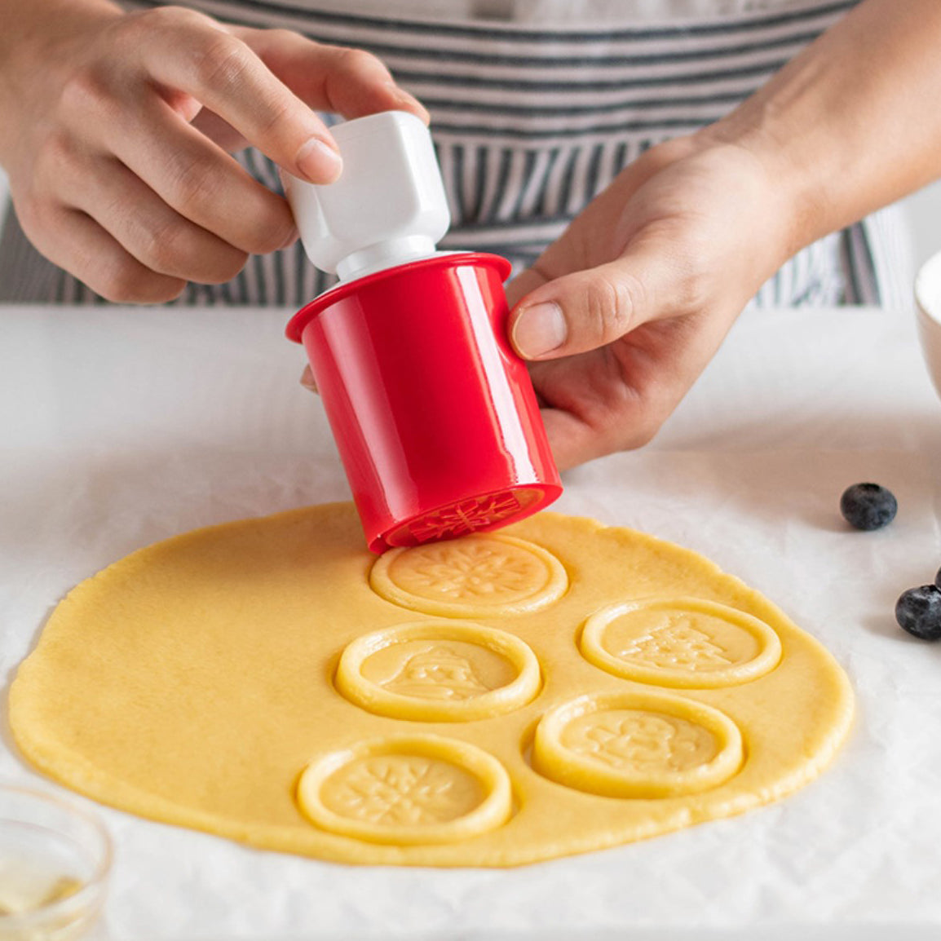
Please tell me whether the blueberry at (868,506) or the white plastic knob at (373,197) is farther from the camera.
the blueberry
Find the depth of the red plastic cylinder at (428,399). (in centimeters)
49.7 cm
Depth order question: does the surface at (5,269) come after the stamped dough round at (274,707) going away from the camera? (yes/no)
yes
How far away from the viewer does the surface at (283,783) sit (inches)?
17.7 in
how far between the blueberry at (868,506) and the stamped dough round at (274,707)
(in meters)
0.210 m
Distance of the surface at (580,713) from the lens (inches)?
18.7 in
